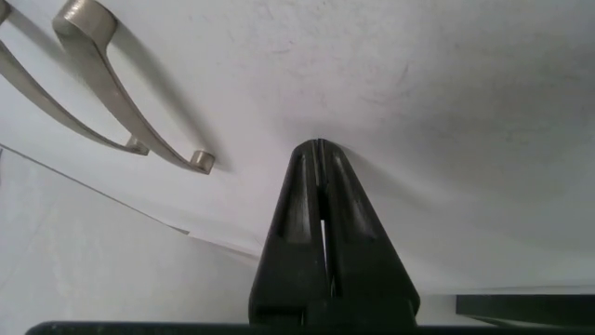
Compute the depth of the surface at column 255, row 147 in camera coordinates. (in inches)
7.4 inches
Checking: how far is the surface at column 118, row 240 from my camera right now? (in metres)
0.773 metres
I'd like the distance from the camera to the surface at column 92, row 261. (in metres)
0.758 metres
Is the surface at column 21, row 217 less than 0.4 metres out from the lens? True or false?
false
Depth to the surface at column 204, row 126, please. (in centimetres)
18.2 centimetres
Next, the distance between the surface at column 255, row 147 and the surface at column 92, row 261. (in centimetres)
78.8 centimetres
